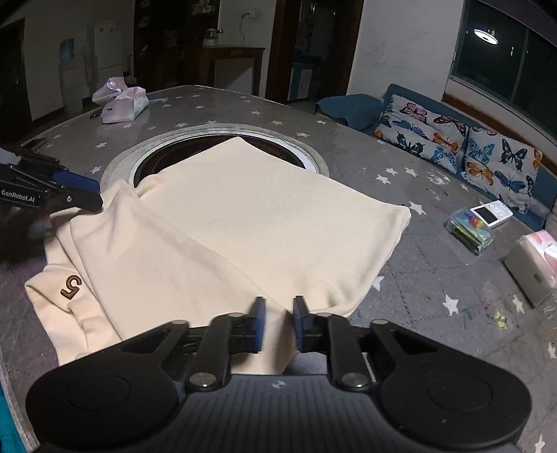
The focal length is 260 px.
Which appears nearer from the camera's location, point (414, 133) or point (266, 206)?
point (266, 206)

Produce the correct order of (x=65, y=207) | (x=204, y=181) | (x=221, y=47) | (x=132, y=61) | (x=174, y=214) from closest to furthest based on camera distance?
(x=65, y=207), (x=174, y=214), (x=204, y=181), (x=221, y=47), (x=132, y=61)

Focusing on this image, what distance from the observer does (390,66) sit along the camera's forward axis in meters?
1.531

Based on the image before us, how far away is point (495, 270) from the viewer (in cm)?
24.8

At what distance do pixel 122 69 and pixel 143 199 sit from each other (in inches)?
171.80

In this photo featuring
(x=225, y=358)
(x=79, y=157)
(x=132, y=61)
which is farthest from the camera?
(x=132, y=61)

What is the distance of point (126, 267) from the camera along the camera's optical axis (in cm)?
17.7

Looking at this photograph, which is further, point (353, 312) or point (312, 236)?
point (312, 236)

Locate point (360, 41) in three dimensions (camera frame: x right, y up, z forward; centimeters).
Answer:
(65.5, 160.2, 153.3)

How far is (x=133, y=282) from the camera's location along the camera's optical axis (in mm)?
171

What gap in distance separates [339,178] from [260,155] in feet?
0.386

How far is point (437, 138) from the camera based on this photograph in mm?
1385

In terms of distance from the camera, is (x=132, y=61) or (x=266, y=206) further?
(x=132, y=61)

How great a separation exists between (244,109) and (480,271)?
22.21 inches

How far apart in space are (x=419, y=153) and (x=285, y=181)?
1435 mm

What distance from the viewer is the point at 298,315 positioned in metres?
0.115

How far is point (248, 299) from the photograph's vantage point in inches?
6.25

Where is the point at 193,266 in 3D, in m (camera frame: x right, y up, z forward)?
(-0.063, -0.018, 0.186)

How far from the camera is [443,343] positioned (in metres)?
0.174

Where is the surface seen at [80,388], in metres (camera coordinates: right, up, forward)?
(-0.048, -0.035, 0.041)

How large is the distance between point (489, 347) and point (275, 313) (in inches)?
8.27

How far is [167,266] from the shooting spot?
0.604 ft

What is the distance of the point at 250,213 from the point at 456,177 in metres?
1.575
